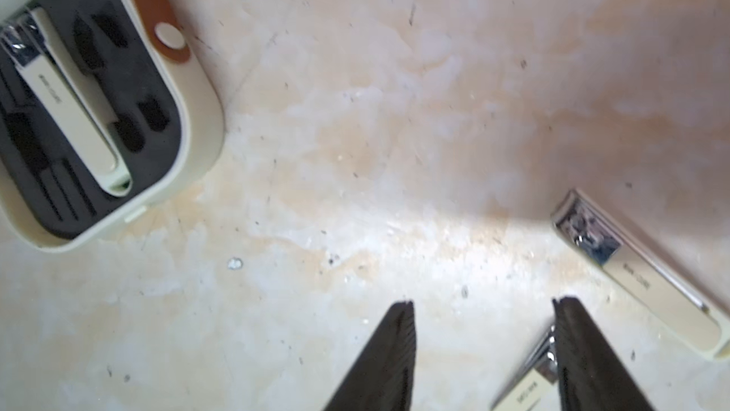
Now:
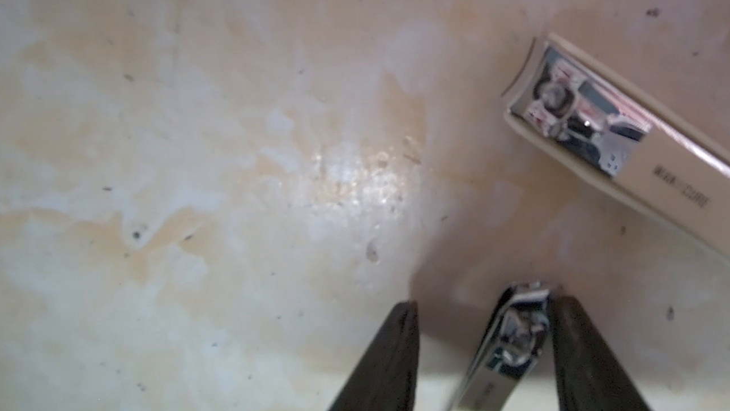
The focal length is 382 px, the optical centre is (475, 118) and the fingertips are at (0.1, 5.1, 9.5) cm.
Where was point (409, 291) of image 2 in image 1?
[482, 318]
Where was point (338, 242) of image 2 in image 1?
[446, 282]
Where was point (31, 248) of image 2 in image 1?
[267, 260]
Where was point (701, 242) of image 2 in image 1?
[650, 311]
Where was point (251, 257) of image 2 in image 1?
[393, 284]
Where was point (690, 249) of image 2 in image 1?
[644, 315]
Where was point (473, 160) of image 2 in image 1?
[530, 246]
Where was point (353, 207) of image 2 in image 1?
[459, 262]
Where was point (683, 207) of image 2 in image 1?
[638, 288]
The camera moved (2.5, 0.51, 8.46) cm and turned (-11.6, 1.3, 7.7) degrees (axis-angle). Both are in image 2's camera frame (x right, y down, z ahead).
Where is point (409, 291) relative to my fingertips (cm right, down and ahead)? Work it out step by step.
Match in image 1: (482, 318)
Lens distortion: small
With the camera's turn undone = (482, 318) rotated by (11.6, -1.3, -7.7) degrees = (493, 226)
Disparity in x = 493 - 409 = 84 px
Pixels from centre = 493 - 475 = 18 px
Depth = (focal length · move right - pixels from centre · move ahead) / disparity = (382 · 2.5 - 18 · 8.46) / 84 = (955 - 152.28) / 84 = 802.72 / 84 = 9.6 cm
Right of the camera ≈ -1.7 cm
Down from the camera ≈ 4.0 cm
From the fingertips = (right, down, depth) - fingertips = (-1.7, 4.0, 9.6) - (0.1, 5.1, 9.5) = (-1.8, -1.1, 0.1) cm
Between the fingers? yes
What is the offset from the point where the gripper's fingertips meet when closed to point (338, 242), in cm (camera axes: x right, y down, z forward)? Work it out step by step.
Match in image 1: (446, 282)
Lens distortion: small
With the camera's turn undone = (446, 282) rotated by (11.6, -1.3, -7.7) degrees = (455, 200)
Disparity in x = 455 - 338 = 117 px
Pixels from centre = 455 - 475 = -20 px
Depth = (focal length · move right - pixels from centre · move ahead) / disparity = (382 · 2.5 - (-20) · 8.46) / 117 = (955 - (-169.2)) / 117 = 1124.2 / 117 = 9.6 cm
Right of the camera ≈ -3.4 cm
Down from the camera ≈ 2.9 cm
From the fingertips = (right, down, depth) - fingertips = (-3.4, 2.9, 9.6) - (0.1, 5.1, 9.5) = (-3.5, -2.2, 0.1) cm
Between the fingers? no
